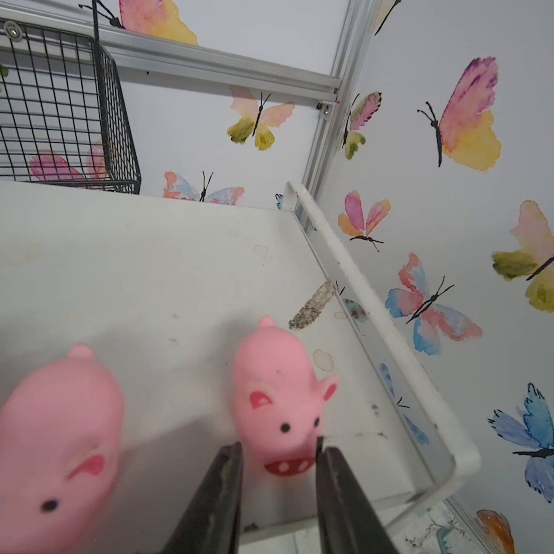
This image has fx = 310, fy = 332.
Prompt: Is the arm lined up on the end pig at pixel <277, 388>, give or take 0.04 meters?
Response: yep

